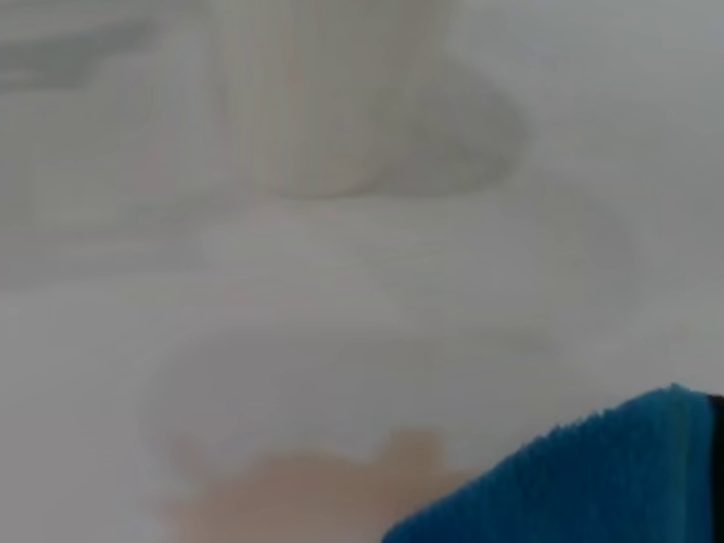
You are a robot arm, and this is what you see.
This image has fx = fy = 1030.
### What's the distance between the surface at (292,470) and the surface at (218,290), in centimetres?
5.3 cm

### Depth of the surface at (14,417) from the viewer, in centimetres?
22.3 cm

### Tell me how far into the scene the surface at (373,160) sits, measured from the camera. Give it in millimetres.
278 mm

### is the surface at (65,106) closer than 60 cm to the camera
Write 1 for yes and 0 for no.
1

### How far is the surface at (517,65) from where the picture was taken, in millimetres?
328 mm

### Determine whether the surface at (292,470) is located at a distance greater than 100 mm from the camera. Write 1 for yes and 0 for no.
1

